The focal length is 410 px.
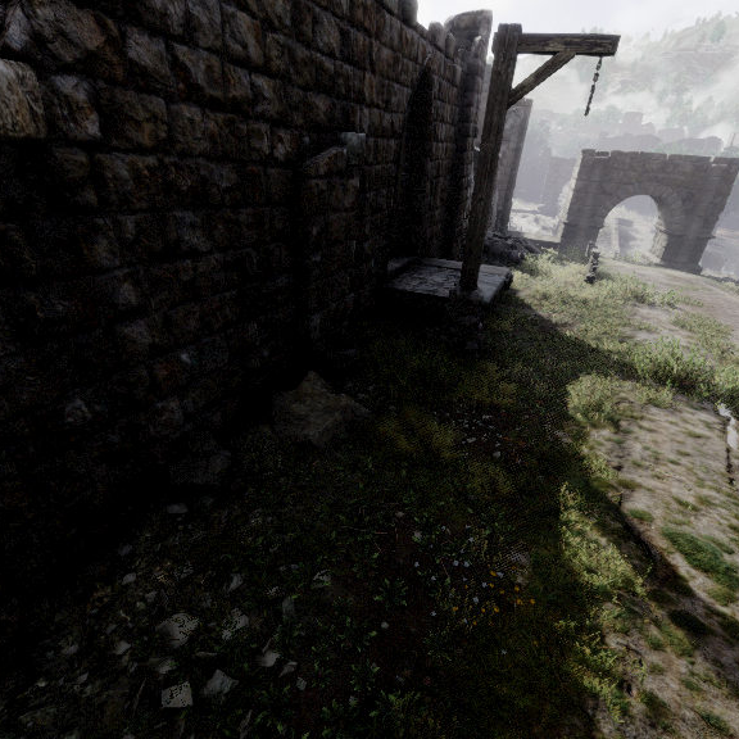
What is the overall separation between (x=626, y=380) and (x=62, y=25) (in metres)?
7.73

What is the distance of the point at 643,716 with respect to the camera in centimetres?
252

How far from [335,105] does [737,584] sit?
6853 millimetres

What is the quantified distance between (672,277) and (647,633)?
16.9 metres

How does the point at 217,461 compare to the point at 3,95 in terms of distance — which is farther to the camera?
the point at 217,461

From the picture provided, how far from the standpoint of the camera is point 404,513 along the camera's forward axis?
415cm

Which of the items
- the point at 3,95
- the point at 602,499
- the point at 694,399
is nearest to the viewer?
the point at 3,95

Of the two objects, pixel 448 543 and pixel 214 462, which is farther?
pixel 214 462

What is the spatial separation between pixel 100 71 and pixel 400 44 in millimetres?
5850

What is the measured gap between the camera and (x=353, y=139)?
18.5 feet

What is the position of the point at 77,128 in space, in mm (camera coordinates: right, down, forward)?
(-1936, -1594, 2854)

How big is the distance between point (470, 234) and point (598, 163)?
819 inches

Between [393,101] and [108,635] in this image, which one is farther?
[393,101]

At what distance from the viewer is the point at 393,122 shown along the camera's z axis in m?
7.60

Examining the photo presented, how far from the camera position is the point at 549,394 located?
645 cm

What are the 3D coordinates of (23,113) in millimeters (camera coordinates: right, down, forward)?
(-2009, -1485, 2514)

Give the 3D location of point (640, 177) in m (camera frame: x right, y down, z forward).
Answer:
(14.70, -10.33, 21.93)

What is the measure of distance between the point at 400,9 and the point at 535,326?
625cm

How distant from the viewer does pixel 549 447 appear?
5.26 m

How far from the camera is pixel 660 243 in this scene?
23.8 m

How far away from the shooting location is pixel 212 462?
4.36 metres

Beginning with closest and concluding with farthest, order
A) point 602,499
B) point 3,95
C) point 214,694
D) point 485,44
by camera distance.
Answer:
1. point 3,95
2. point 214,694
3. point 602,499
4. point 485,44

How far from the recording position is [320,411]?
5407 millimetres
